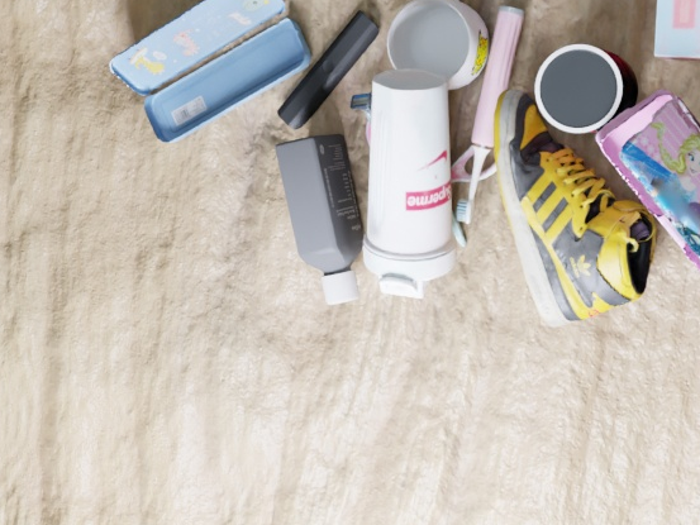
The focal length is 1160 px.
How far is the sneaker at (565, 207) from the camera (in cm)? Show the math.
Opposite edges: (516, 89), (585, 320)
Physical size across the view: about 23.3 cm
Size in pixels = sqrt((585 - 516)^2 + (320 - 89)^2) = 241 px
Depth = focal length * physical size / size in pixels = 1160 * 23.3 / 241 = 112.1 cm
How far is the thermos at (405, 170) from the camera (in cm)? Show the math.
Opposite edges: (411, 69), (411, 298)
Physical size across the view: about 22.5 cm
Size in pixels = 298 - 69 = 229 px
Depth = focal length * physical size / size in pixels = 1160 * 22.5 / 229 = 114.0 cm
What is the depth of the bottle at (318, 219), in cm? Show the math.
Opposite edges: (310, 136), (345, 303)
Physical size across the view: about 17.8 cm
Size in pixels = sqrt((345 - 310)^2 + (303 - 136)^2) = 171 px
Depth = focal length * physical size / size in pixels = 1160 * 17.8 / 171 = 120.7 cm
